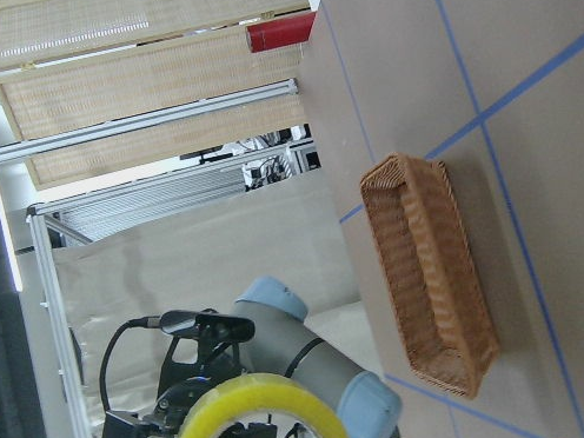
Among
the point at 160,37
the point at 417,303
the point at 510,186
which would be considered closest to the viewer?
the point at 510,186

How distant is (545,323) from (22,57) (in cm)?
167.8

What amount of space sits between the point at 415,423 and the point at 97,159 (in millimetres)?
1270

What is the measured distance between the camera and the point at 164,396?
51.8 centimetres

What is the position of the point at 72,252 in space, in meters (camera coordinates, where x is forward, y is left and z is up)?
(1.628, 0.650, -0.099)

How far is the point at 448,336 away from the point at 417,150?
0.891 feet

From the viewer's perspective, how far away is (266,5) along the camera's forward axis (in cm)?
179.3

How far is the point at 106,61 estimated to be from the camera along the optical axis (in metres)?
1.72

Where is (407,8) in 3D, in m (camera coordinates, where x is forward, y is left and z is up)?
(0.704, -0.152, 0.276)

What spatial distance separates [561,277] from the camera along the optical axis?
0.54 m

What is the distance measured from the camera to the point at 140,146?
1.77 meters

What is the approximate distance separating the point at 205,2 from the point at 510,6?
145.7 cm

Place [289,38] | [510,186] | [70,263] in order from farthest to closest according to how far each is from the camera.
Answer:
[70,263] → [289,38] → [510,186]

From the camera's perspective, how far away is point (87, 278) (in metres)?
1.62

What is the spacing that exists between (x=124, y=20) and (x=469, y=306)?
1.50 metres

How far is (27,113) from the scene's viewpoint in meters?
1.71

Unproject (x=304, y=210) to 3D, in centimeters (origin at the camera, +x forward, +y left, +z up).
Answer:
(173.0, -4.0, 2.8)

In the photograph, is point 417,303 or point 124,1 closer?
point 417,303

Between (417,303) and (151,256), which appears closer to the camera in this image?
(417,303)

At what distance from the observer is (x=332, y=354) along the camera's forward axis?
0.71 m

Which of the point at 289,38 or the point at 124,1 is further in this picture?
the point at 124,1

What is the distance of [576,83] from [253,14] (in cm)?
149.2

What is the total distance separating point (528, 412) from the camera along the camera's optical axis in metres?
0.67
